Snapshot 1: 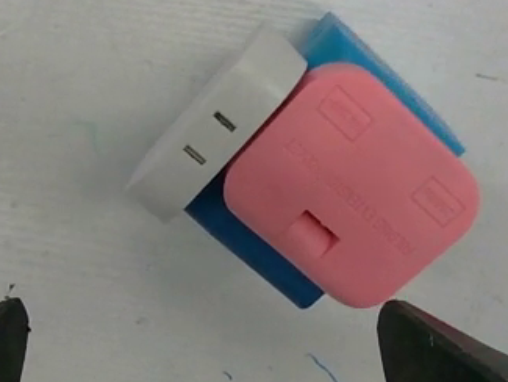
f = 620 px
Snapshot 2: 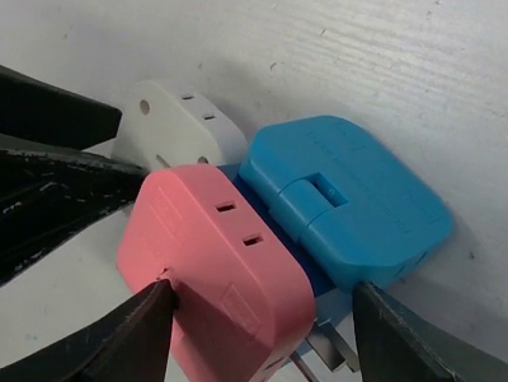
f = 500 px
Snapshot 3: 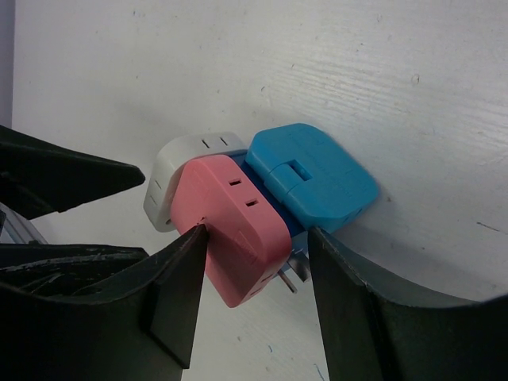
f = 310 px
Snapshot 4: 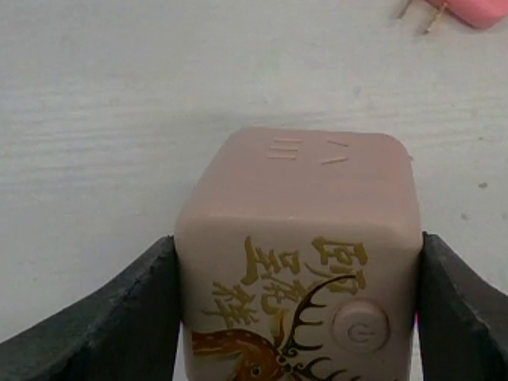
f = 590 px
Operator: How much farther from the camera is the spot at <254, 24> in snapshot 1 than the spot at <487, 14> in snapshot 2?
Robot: 78 mm
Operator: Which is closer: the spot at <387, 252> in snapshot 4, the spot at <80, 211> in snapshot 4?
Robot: the spot at <387, 252> in snapshot 4
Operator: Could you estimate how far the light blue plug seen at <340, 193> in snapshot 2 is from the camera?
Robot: 159 mm
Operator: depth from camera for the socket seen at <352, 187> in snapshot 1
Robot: 179 mm
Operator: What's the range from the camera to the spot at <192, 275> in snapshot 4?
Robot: 136 mm
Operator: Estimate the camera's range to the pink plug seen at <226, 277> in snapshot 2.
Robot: 130 mm
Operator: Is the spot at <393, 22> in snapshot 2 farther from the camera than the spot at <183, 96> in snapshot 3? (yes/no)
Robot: no
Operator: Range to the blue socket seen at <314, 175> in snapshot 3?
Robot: 159 mm
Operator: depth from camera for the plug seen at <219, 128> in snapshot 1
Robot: 171 mm
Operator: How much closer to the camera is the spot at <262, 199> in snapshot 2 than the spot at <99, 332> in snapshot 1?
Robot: 102 mm
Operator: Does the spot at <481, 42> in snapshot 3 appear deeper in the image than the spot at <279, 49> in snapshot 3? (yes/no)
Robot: no
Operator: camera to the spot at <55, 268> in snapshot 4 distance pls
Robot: 233 mm
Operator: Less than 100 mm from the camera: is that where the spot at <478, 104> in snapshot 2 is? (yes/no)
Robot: no
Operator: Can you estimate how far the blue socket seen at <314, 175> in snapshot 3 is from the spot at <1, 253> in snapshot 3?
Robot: 138 mm
